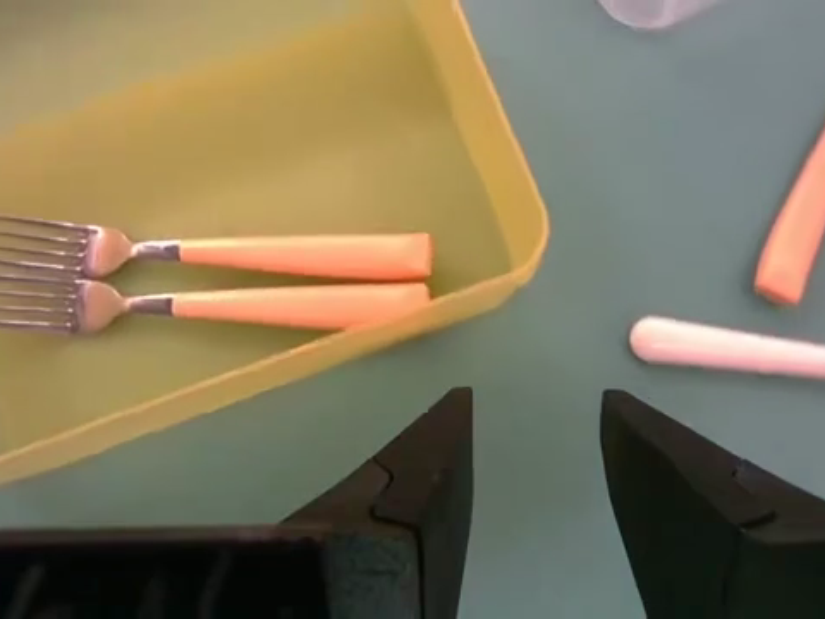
Relative to the gripper in the camera image, which side does the tan-handled fork at (813, 193) leave unoccupied, right or left? Return JSON.

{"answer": "left"}

If the gripper pushed the tan-handled fork at (813, 193) sideways away from itself, which way would the tan-handled fork at (813, 193) slide, left or right, from the camera's view? Return JSON.

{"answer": "right"}

If the two vertical halves of the frame changed places, would the white-handled fork at (741, 349) be found to the right of the centre line? Return JSON.

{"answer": "no"}

Using the usual image convention with the origin at the top-left corner, which has a smaller row index: the tan-handled fork at (813, 193) or the white-handled fork at (741, 349)? Return JSON.

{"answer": "the tan-handled fork"}

